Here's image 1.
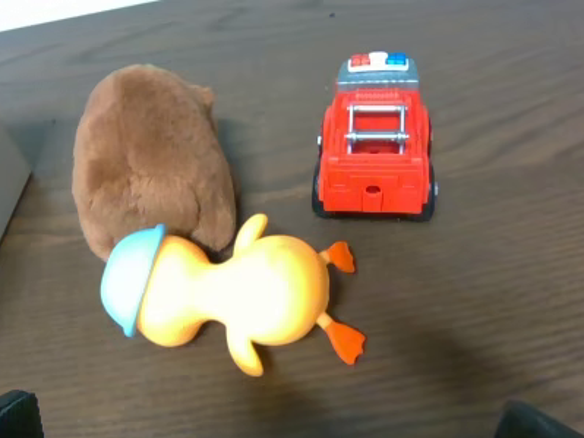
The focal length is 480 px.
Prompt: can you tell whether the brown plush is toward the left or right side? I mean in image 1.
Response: left

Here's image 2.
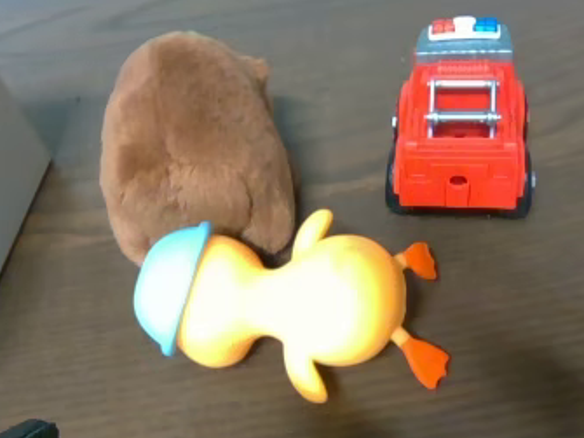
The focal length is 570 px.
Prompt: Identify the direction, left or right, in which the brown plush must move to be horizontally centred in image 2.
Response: right

